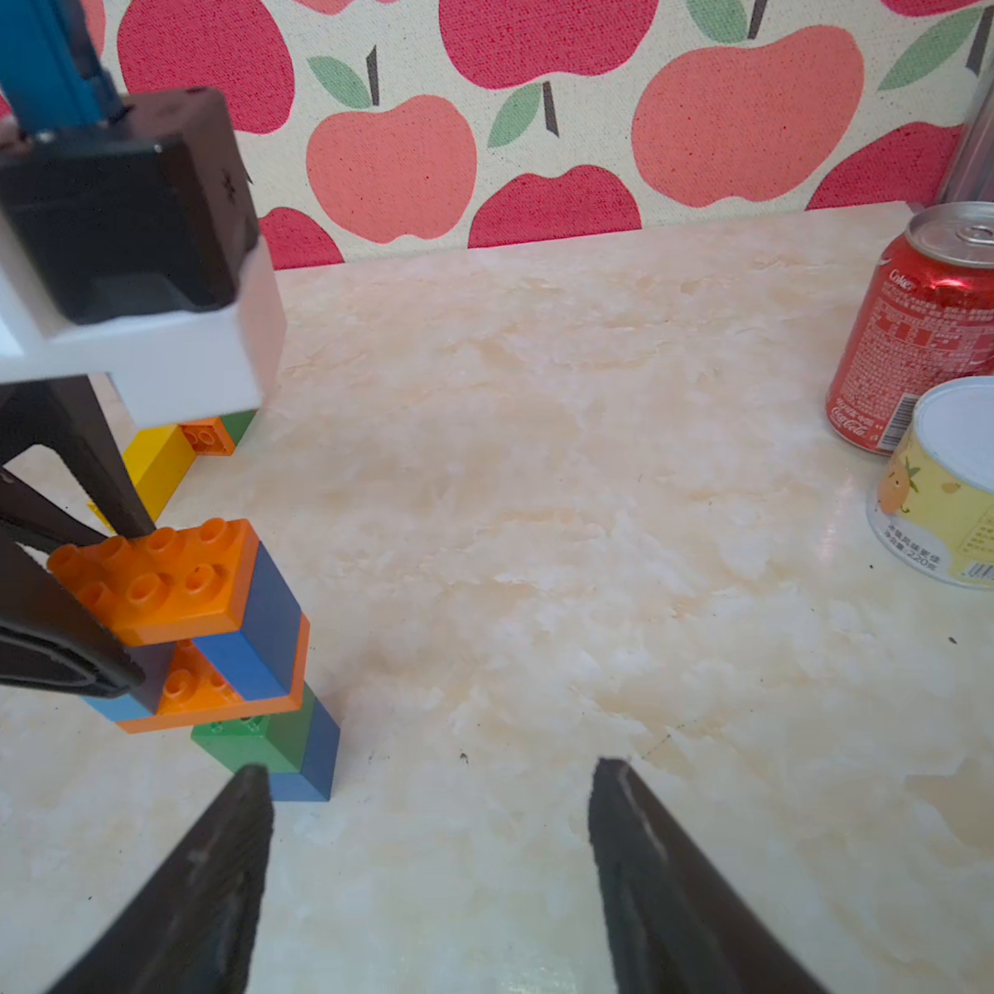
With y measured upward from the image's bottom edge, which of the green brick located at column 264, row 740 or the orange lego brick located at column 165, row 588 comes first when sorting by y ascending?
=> the green brick
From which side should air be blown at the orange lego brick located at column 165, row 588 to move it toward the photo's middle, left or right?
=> left
